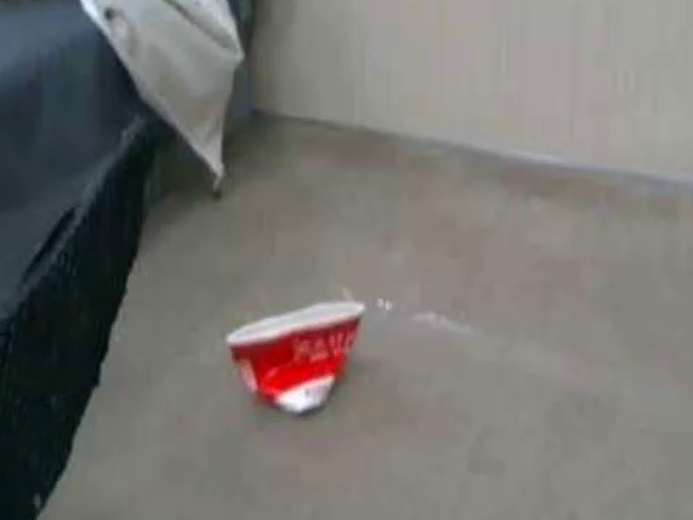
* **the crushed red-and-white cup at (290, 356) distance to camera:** 82.2 centimetres
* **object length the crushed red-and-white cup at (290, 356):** 13.2 centimetres
